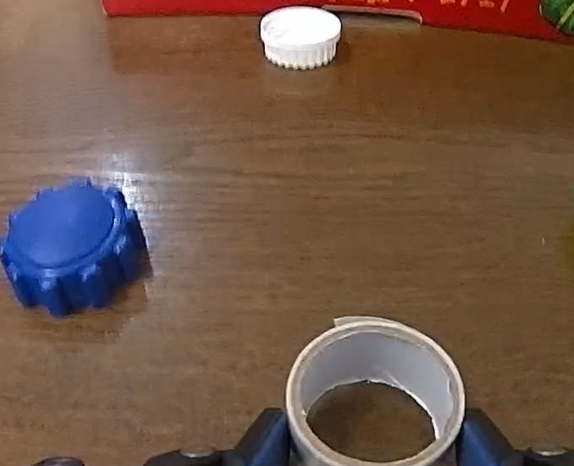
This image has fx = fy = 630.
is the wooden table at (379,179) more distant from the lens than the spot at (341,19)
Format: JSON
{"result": false}

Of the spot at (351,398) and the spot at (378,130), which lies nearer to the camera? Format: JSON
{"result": "spot at (351,398)"}

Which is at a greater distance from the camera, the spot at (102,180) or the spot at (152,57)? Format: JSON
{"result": "spot at (152,57)"}

